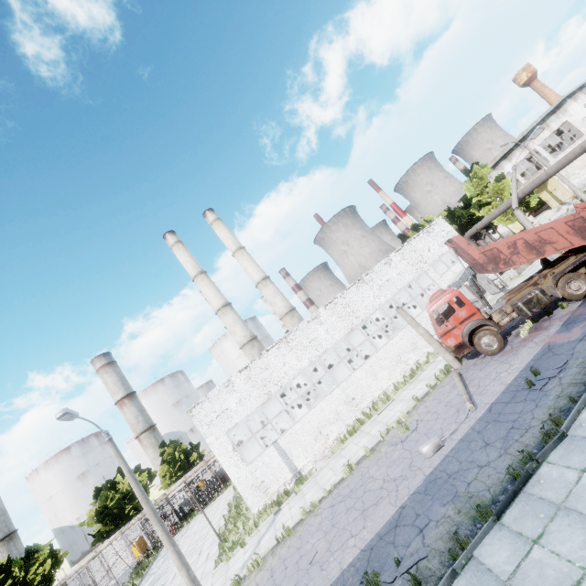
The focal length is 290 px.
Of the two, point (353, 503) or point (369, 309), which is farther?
point (369, 309)

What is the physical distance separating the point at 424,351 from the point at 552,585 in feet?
59.5

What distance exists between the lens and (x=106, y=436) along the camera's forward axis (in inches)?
541

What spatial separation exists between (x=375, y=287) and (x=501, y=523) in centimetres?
1797

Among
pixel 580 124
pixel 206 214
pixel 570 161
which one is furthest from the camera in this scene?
pixel 206 214

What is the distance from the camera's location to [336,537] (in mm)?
10844

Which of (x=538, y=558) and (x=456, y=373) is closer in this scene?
(x=538, y=558)

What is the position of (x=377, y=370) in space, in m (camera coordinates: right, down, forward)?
(6.26, 5.72, 21.67)

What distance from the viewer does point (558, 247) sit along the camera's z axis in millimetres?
13320

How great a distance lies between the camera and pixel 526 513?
6.69 m

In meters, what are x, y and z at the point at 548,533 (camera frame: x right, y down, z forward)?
(5.23, 4.93, 6.01)

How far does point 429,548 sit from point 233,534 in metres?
15.1

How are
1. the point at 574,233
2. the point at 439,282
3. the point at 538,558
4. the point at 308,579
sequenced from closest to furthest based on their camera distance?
the point at 538,558
the point at 308,579
the point at 574,233
the point at 439,282

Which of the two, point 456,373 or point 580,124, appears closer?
point 456,373

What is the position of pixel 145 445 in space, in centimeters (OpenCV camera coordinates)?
(-3883, 4003, 7694)

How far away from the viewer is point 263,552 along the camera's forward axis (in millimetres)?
13523

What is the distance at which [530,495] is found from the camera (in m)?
6.97

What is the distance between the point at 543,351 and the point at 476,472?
6404mm

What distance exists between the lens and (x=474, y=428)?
10.7 meters

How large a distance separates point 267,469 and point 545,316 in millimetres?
17976

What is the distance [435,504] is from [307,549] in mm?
5888

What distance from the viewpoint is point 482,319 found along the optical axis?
1462 cm

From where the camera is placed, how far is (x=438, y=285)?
2452cm
